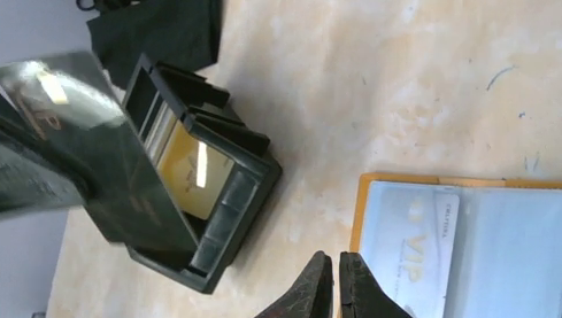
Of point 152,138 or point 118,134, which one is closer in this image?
point 118,134

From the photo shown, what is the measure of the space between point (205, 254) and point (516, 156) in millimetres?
242

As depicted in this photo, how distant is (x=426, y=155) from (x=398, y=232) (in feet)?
0.161

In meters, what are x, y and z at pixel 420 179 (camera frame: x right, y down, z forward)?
(0.082, 0.012, 0.283)

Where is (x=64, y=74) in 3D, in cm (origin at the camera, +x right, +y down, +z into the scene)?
(-7.2, -2.8, 18.1)

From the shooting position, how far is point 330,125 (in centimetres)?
36.2

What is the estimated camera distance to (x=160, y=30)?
607mm

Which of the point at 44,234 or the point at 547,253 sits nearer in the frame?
the point at 547,253

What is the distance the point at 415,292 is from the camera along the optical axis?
262 mm

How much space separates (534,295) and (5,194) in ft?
0.761

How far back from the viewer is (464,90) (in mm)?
276

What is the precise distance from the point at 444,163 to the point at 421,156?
18mm

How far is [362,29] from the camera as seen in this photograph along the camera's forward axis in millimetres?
357

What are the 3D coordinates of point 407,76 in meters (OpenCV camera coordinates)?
(0.081, -0.053, 0.313)

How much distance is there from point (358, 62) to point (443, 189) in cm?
12.9

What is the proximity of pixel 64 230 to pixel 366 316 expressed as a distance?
2.610ft

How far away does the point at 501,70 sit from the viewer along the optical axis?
26.0 cm

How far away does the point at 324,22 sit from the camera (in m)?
0.393

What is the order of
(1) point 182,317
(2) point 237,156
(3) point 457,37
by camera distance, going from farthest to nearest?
(1) point 182,317
(2) point 237,156
(3) point 457,37

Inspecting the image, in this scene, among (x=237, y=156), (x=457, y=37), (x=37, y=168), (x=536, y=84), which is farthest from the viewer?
(x=237, y=156)

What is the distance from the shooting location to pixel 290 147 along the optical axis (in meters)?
0.395

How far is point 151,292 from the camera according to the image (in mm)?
532

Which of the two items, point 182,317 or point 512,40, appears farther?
point 182,317
